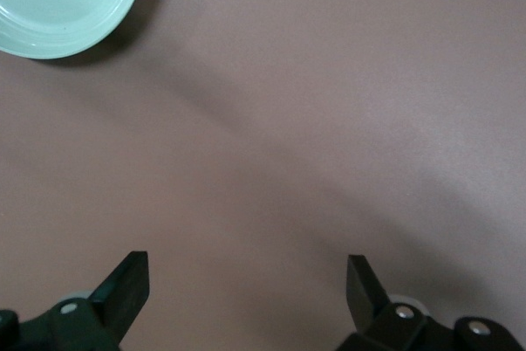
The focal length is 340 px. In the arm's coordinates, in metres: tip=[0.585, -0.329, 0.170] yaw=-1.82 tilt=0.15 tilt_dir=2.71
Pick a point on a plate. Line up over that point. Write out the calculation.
Plate: pixel (56, 2)
Going straight down, the gripper lands at: (263, 167)
Error right in the picture ≈ -0.179 m
Error up in the picture ≈ 0.156 m
Picture right, in the arm's axes = (cos(yaw), sin(yaw)) = (cos(-1.82), sin(-1.82)) = (-0.247, -0.969)
Picture up, in the arm's axes = (-sin(yaw), cos(yaw)) = (0.969, -0.247)
Move = error right × picture right + error up × picture up = -0.179 × (-0.247, -0.969) + 0.156 × (0.969, -0.247) = (0.195, 0.135) m
New position = tip + move = (0.585, -0.329) + (0.195, 0.135) = (0.780, -0.194) m
Distance to move = √(0.195² + 0.135²) = 0.237 m
Already lined up (within 0.02 m)? 0.237 ≥ 0.02, so no
